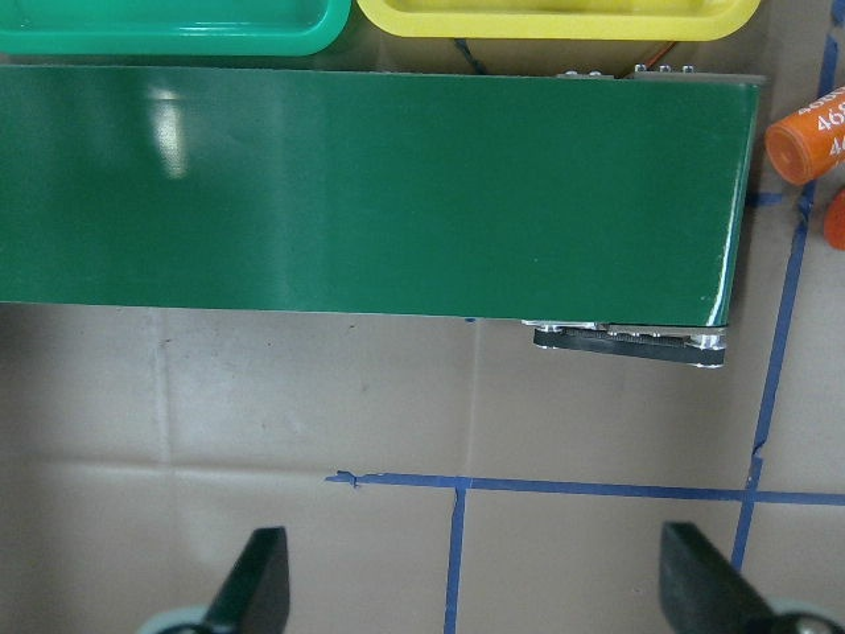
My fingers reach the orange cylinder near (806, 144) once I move 9 in to the right, 6 in up and 10 in forward.
